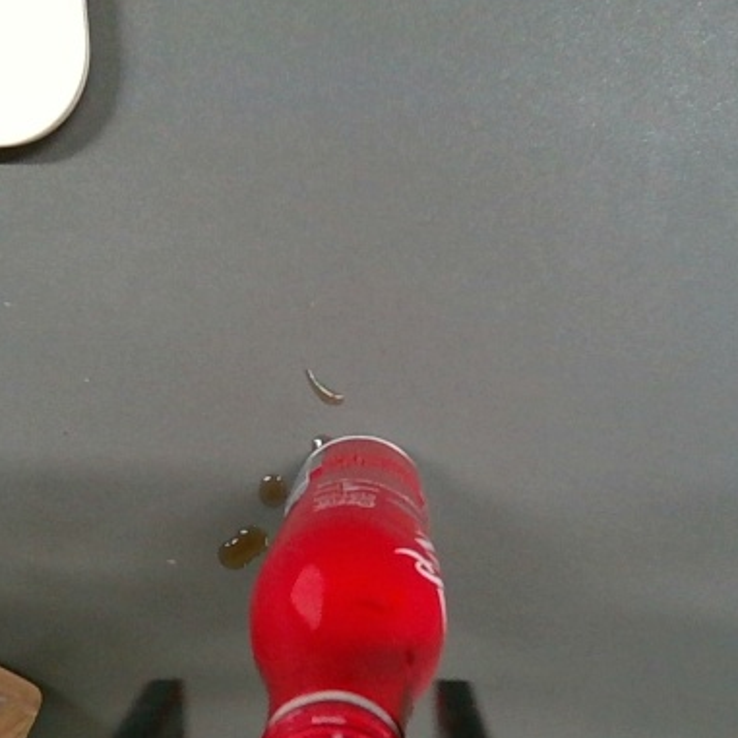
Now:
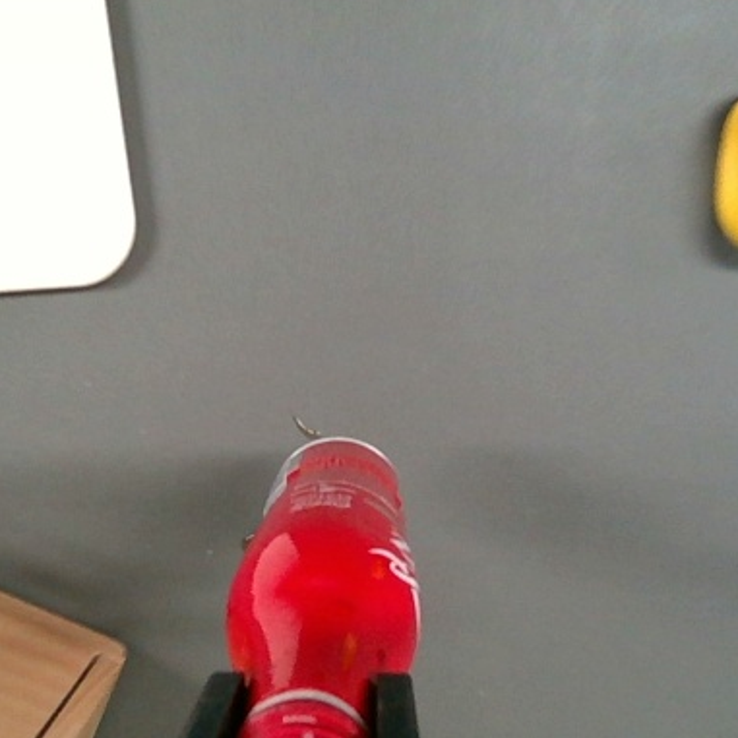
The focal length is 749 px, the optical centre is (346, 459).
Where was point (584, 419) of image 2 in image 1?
[722, 394]
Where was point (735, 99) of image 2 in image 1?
out of view
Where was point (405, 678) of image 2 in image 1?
on the gripper
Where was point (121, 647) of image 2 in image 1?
[32, 691]
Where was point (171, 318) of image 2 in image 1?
[135, 209]
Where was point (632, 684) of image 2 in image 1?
out of view
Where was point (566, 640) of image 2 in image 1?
[667, 707]
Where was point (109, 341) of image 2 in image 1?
[41, 239]
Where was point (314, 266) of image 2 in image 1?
[353, 142]
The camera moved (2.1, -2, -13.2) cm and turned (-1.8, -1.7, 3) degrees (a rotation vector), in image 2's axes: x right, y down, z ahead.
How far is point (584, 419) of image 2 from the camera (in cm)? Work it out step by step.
Same point in image 1: (722, 394)
Lens distortion: small
Corrected for the turn = (722, 394) rotated by (1.8, 1.7, -3) degrees = (747, 348)
Parallax in x = 747 - 584 = 163 px
Pixels from centre = 747 - 346 = 401 px
Depth = (focal length * move right - pixels from centre * move ahead) / parallax = (749 * 2.1 - 401 * (-13.2)) / 163 = (1572.9 - (-5293.2)) / 163 = 6866.1 / 163 = 42.1 cm
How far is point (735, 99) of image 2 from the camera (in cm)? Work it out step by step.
Same point in image 1: out of view, so can't triangulate
Depth by eye ≈ 36.4 cm
